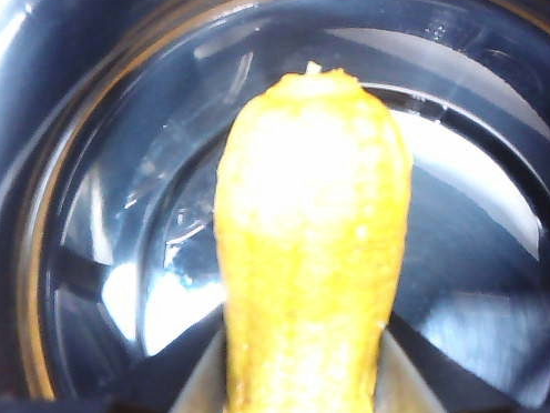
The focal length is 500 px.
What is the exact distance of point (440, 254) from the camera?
17.5 centimetres

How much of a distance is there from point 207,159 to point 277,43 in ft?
0.154

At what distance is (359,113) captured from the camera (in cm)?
9.5

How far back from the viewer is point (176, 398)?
78 mm

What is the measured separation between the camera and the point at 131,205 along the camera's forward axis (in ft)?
0.557

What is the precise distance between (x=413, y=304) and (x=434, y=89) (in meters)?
0.075

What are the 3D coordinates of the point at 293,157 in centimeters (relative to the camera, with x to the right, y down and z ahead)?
(0.3, -0.9, 9.1)

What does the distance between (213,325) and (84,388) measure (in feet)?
0.254

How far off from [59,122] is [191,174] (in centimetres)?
5.2

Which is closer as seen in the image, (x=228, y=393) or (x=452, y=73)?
(x=228, y=393)

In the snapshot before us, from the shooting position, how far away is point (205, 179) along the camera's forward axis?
0.176 metres

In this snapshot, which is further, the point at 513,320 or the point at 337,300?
the point at 513,320

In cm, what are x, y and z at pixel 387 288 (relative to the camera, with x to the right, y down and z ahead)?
(2.4, 1.7, 10.3)

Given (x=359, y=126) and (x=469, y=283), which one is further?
(x=469, y=283)

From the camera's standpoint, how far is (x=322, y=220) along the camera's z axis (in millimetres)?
91

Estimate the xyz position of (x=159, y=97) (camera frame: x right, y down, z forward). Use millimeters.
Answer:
(-34, -32, 149)

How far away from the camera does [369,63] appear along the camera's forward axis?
152 mm

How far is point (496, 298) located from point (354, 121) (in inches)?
4.49

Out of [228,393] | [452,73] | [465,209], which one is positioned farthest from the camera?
[465,209]

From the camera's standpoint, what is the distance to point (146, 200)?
0.172 meters

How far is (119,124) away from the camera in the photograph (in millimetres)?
148

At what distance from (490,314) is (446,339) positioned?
0.018m

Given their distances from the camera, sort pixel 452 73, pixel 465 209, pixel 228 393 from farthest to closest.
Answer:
pixel 465 209 → pixel 452 73 → pixel 228 393
